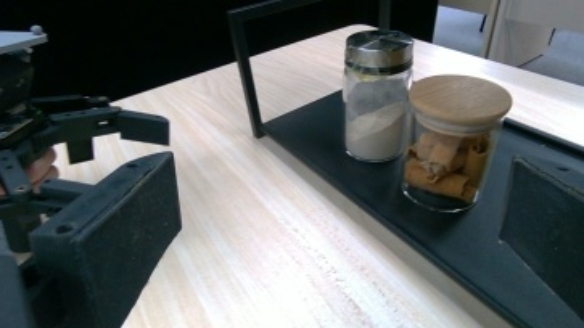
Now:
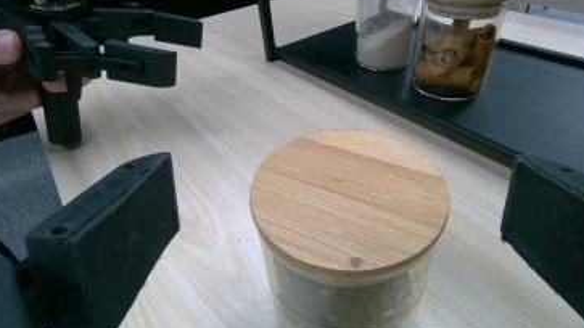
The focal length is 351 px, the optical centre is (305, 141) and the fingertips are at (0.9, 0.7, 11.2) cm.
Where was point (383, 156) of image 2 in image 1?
out of view
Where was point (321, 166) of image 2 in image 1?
out of view
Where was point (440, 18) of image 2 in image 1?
[428, 126]
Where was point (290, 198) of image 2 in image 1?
out of view
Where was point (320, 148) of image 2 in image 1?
out of view
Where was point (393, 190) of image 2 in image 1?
out of view
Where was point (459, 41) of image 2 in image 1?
[448, 152]
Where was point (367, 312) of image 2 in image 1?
out of view
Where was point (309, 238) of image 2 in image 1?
out of view
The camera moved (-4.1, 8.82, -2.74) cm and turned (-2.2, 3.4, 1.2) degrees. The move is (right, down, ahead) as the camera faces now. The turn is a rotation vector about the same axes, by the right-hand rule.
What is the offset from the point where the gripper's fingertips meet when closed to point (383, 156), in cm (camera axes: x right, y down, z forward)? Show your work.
Match in image 1: out of view, so can't triangulate
Depth by eye ≈ 15.3 cm
Right of the camera = (x − centre x) × depth / focal length = (383 − 305) × 15.3 / 351 = 3.4 cm
Down from the camera = (y − centre y) × depth / focal length = (156 − 141) × 15.3 / 351 = 0.7 cm
From the fingertips = (right, down, depth) − fingertips = (3.4, 0.7, 15.3) − (0.9, 0.7, 11.2) = (2.5, 0.0, 4.1) cm
Is that point where the fingertips would close? no
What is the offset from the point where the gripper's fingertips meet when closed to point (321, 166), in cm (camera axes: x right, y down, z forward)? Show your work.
Match in image 1: out of view, so can't triangulate
Depth by eye ≈ 15.1 cm
Right of the camera = (x − centre x) × depth / focal length = (321 − 305) × 15.1 / 351 = 0.7 cm
Down from the camera = (y − centre y) × depth / focal length = (166 − 141) × 15.1 / 351 = 1.1 cm
From the fingertips = (right, down, depth) − fingertips = (0.7, 1.1, 15.1) − (0.9, 0.7, 11.2) = (-0.2, 0.4, 3.9) cm
Is that point where the fingertips would close? no
